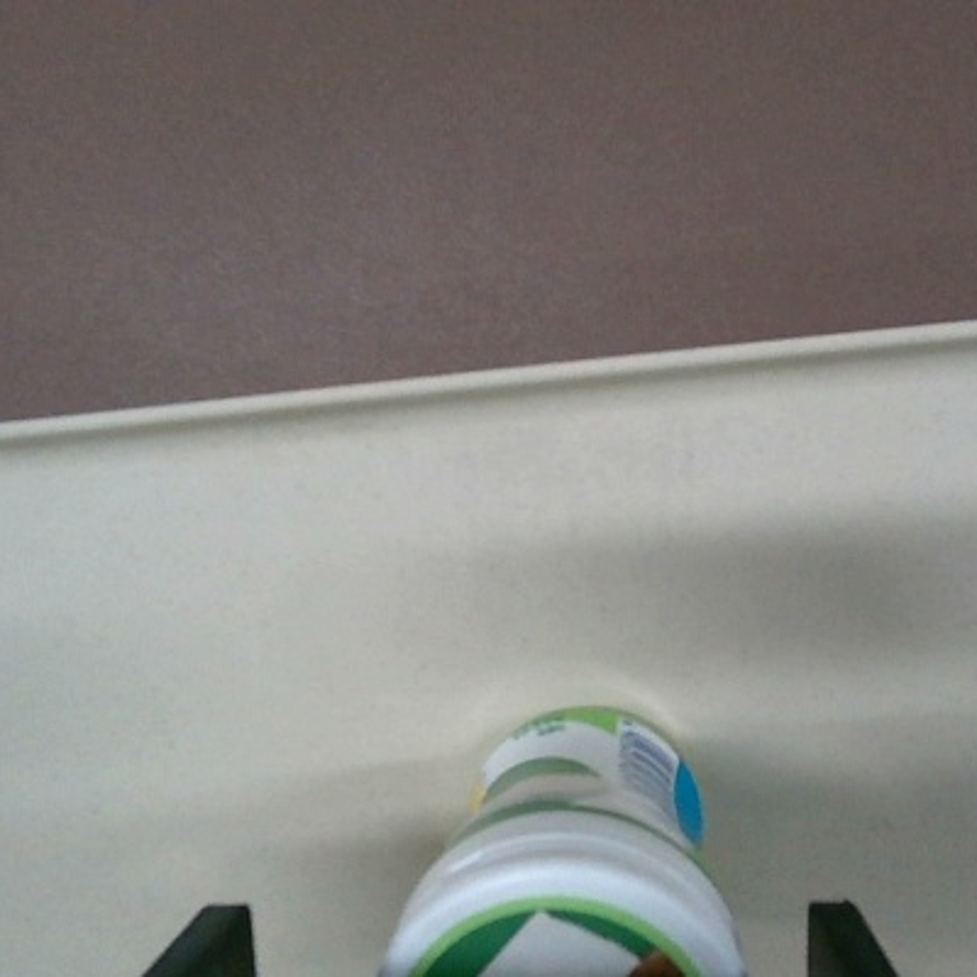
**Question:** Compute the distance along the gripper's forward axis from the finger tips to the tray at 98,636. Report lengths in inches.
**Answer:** 2.5 in

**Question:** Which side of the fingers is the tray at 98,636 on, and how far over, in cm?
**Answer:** 10.4 cm to the left

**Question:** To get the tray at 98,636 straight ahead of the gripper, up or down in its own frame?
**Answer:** up

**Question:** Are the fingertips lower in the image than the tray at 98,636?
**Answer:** yes

